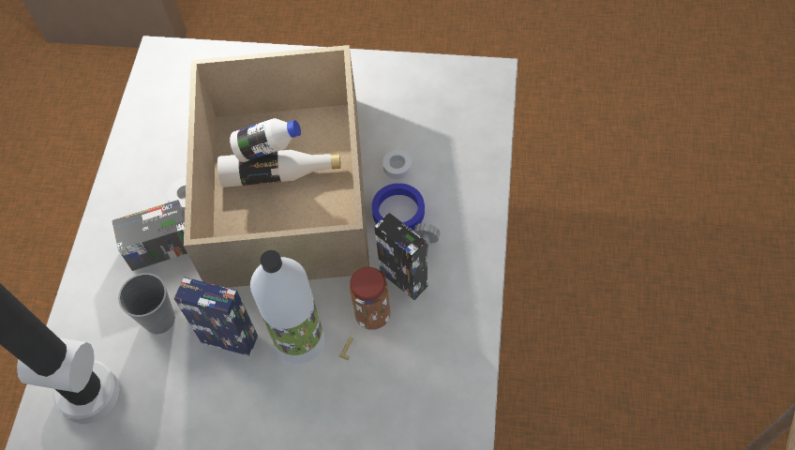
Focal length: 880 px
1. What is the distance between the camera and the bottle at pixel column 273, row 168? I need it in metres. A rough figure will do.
Looks like 1.7 m.
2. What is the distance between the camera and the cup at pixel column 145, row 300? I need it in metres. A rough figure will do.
Looks like 1.6 m.
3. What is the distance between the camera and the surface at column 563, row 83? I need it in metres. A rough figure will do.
Looks like 2.7 m.
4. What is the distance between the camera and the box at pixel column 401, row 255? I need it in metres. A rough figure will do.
Looks like 1.5 m.
